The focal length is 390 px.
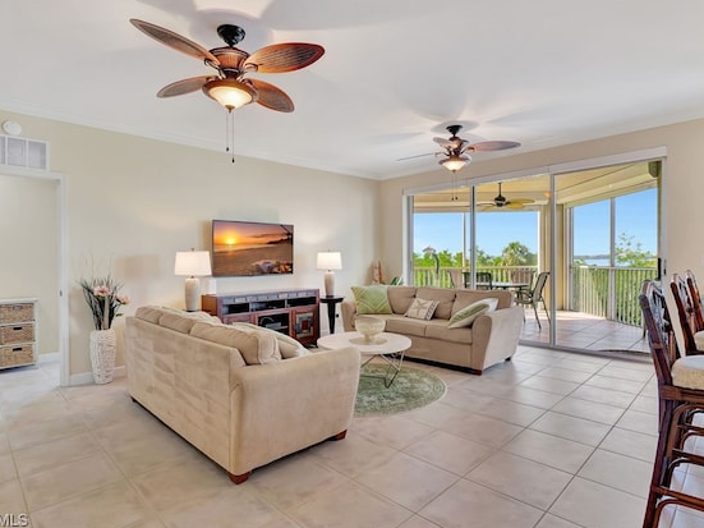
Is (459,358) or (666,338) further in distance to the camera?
(459,358)

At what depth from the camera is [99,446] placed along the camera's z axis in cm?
269

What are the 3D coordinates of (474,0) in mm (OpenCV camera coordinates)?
(724, -1557, 2338)

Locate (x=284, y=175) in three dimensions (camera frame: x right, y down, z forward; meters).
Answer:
(-1.03, -1.34, 5.98)

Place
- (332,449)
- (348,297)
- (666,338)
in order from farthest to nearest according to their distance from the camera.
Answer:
(348,297) > (332,449) > (666,338)

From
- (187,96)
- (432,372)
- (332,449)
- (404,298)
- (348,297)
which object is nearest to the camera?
(332,449)

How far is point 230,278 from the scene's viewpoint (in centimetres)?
533

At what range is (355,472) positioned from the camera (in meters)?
2.36

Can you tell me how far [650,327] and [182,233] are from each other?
4.72 m

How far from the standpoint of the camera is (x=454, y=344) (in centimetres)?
439

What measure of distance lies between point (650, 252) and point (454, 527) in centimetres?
503

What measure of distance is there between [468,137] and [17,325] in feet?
19.3

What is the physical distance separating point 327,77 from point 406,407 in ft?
9.34

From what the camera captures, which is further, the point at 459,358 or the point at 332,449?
the point at 459,358

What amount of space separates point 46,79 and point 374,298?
4186 millimetres

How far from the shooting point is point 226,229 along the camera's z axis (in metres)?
5.22

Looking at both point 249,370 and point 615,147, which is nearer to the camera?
point 249,370

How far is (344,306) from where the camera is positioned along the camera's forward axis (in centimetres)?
552

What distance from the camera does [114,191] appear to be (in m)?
4.36

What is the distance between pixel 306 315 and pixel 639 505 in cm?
425

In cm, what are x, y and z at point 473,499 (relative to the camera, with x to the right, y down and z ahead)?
(64, 124, 209)

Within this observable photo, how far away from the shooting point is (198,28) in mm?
2618

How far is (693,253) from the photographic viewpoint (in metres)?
4.29
